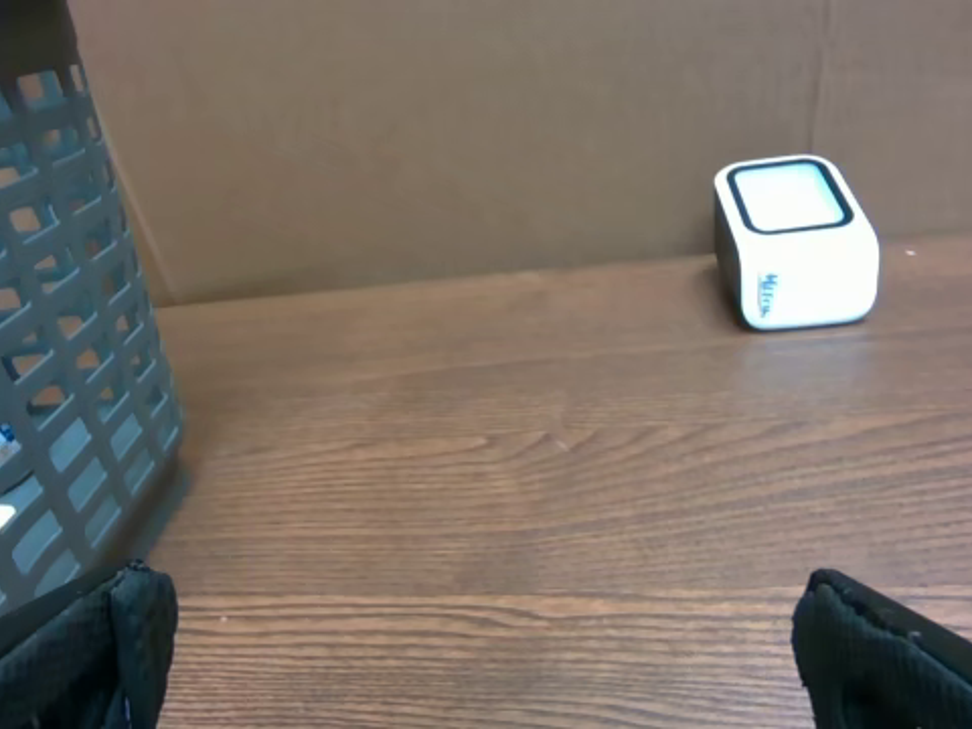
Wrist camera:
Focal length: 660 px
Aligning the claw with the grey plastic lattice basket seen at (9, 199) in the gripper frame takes 7.4 in to the left and 0.7 in up.
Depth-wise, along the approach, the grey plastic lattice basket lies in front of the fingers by 7.6 in.
